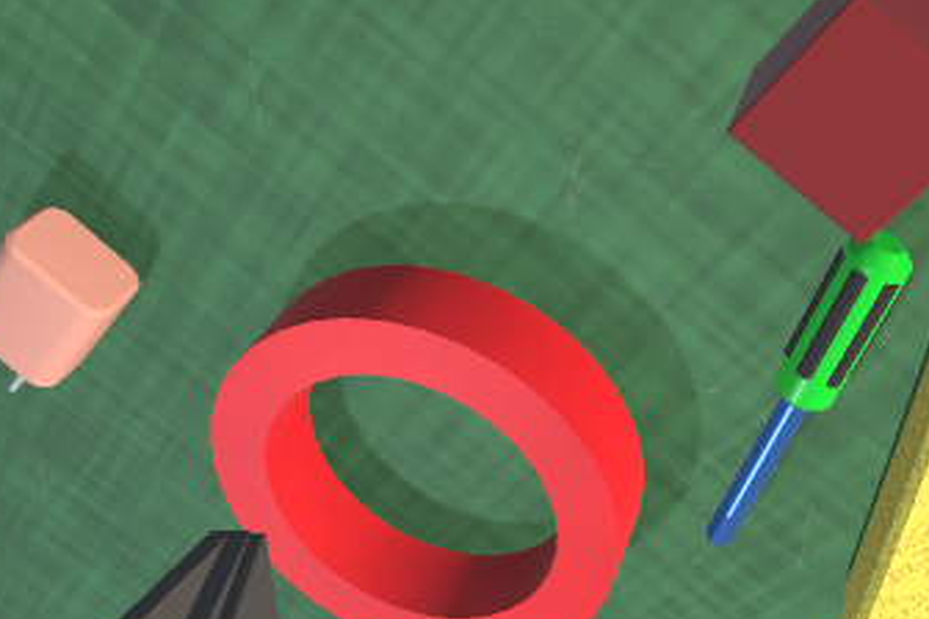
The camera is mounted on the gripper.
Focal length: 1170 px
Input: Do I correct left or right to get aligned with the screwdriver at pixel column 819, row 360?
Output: My answer: right.
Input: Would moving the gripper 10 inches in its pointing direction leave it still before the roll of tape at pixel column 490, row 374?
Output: Nope
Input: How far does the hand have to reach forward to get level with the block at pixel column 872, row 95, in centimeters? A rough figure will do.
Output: 11 centimeters along the approach axis.
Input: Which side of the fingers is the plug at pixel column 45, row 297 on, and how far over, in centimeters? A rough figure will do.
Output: It comes to 15 centimeters to the left.
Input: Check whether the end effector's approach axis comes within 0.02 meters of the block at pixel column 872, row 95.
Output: Nope
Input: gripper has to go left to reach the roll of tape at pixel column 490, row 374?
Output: Yep
